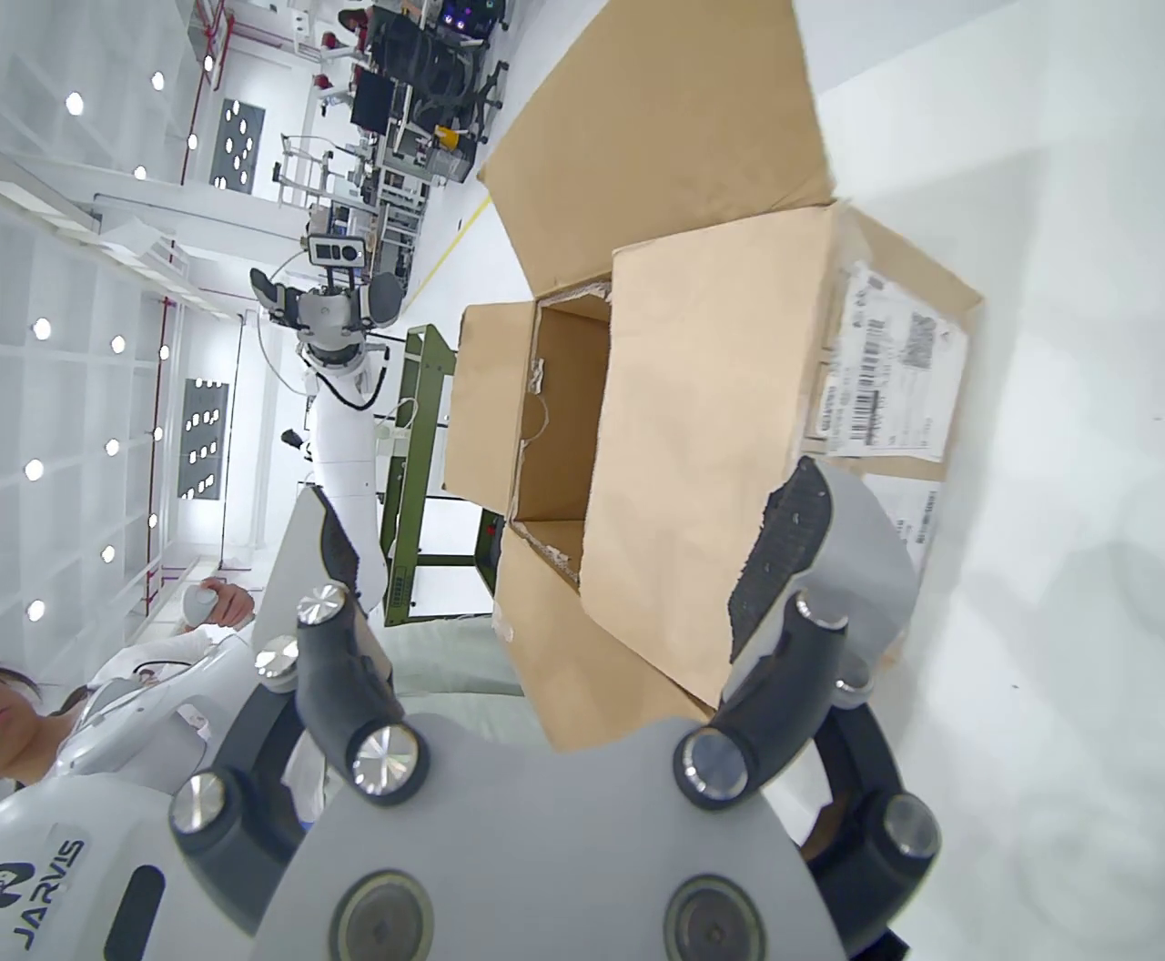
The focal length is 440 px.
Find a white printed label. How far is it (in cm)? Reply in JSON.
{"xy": [896, 369], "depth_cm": 19.6}
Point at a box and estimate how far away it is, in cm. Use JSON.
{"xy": [689, 345], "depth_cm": 23.2}
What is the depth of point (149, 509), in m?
5.77
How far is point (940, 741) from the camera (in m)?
0.24
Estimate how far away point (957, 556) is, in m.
0.24
